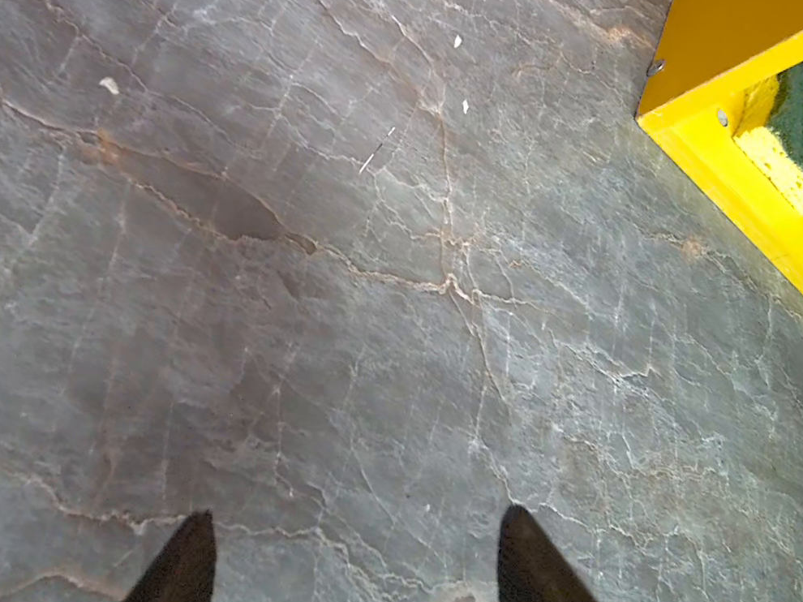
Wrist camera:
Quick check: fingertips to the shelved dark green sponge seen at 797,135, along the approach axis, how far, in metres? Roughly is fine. The along-axis distance from the fingertips to the shelved dark green sponge seen at 797,135 works out to 0.21m.
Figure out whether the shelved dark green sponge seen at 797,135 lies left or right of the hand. To bring the tool in line with the shelved dark green sponge seen at 797,135, nudge it right.
